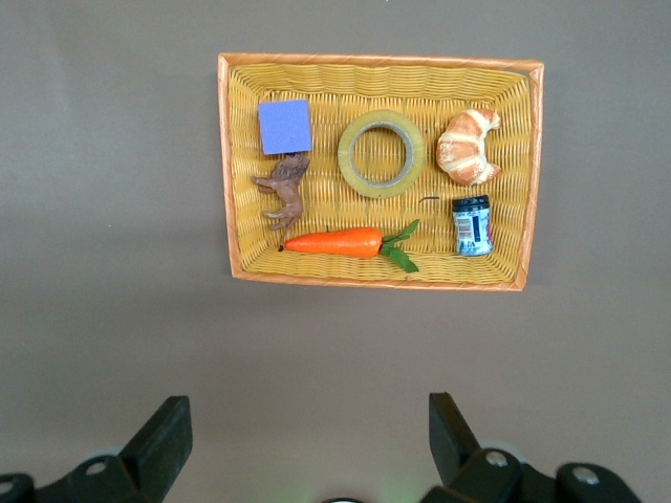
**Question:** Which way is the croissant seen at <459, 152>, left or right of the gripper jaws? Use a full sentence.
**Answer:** Relative to my fingers, the croissant seen at <459, 152> is on my right.

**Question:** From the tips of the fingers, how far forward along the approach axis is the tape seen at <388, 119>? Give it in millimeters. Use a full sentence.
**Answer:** For the fingertips to be even with the tape seen at <388, 119>, the arm must advance 371 mm.

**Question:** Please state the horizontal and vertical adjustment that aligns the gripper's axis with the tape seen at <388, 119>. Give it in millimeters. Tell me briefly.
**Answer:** Move 78 mm to the right and 186 mm up.

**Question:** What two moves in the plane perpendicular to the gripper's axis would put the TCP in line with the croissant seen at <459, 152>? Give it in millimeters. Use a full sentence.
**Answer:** It's 170 mm to the right and 146 mm up in the gripper's frame.

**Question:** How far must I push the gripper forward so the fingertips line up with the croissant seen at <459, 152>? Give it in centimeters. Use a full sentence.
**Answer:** The along-axis distance from the fingertips to the croissant seen at <459, 152> works out to 37.1 cm.

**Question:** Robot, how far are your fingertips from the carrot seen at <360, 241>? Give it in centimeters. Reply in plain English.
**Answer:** Straight-line range from the fingertips to the carrot seen at <360, 241>: 40.3 cm.

